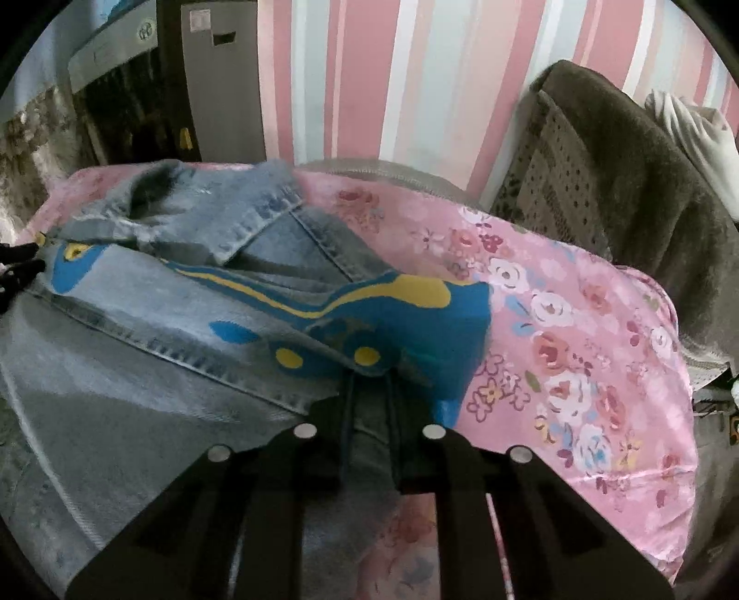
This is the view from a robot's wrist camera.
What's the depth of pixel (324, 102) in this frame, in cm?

56.1 cm

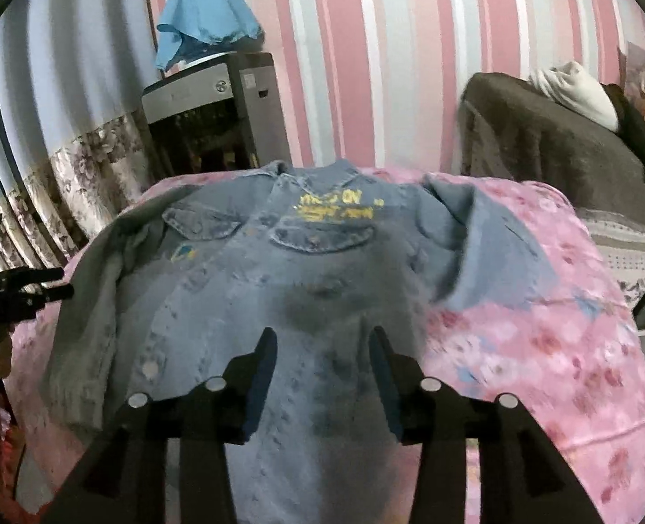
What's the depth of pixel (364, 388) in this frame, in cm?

17.4 cm

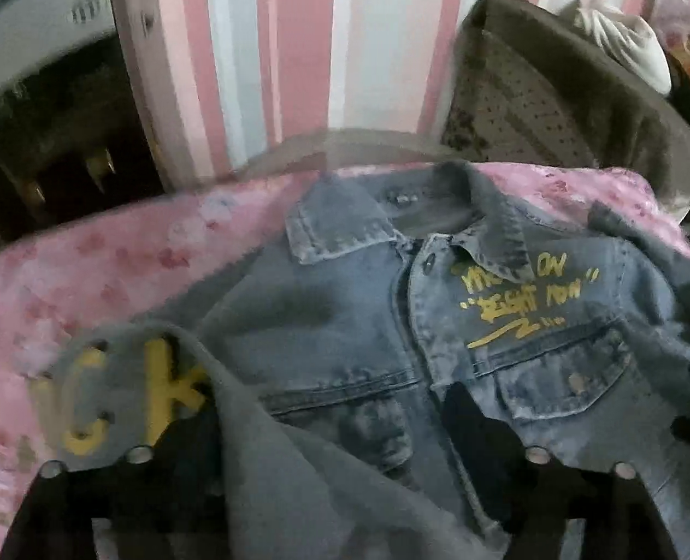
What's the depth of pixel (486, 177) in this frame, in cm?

27.9 cm

